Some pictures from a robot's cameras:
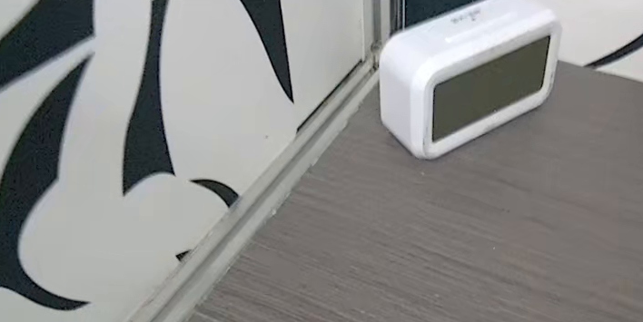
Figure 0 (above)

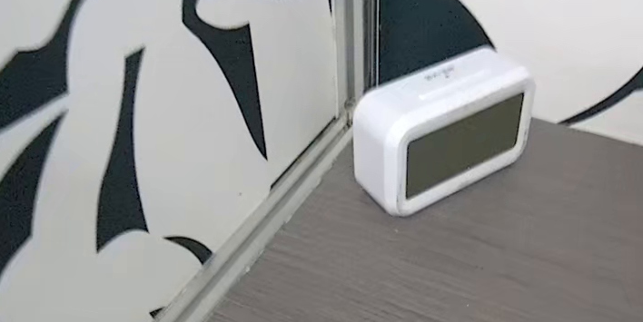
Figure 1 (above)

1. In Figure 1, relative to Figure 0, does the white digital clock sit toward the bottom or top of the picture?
bottom
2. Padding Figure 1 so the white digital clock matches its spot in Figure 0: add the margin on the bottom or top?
bottom
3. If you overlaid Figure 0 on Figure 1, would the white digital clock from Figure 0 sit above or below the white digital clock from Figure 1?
above
